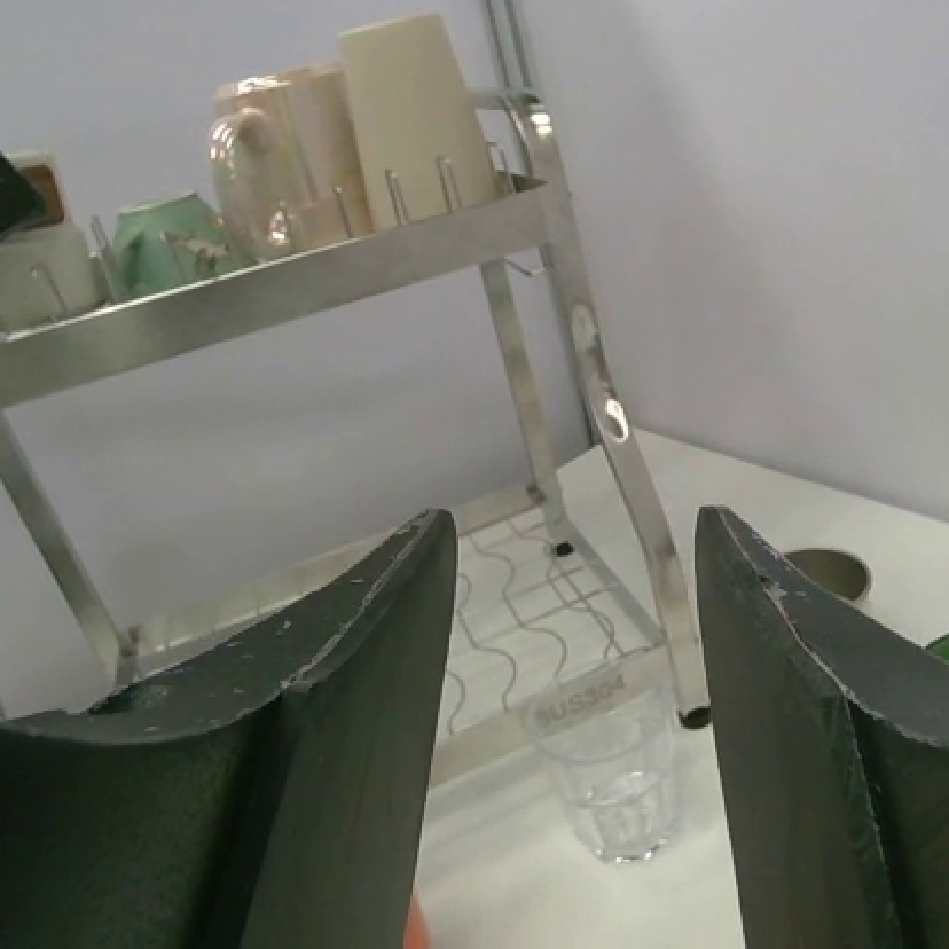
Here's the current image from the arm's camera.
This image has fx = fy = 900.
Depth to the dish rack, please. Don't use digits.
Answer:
sixty-eight centimetres
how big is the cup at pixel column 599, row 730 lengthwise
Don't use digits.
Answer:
eleven centimetres
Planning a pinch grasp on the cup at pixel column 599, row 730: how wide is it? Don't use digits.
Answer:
seven centimetres
